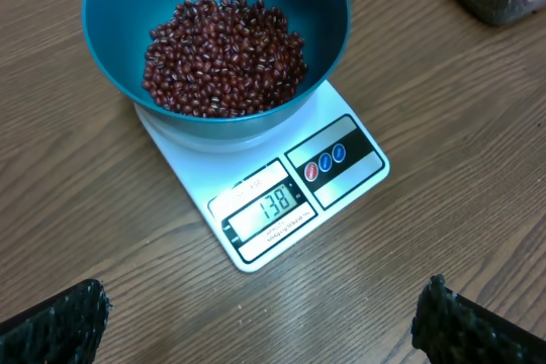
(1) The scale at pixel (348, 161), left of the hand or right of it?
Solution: right
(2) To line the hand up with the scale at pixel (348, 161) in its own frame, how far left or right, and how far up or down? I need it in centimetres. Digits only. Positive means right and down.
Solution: 6.7, 3.0
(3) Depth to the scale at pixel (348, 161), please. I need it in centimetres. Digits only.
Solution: 26.9
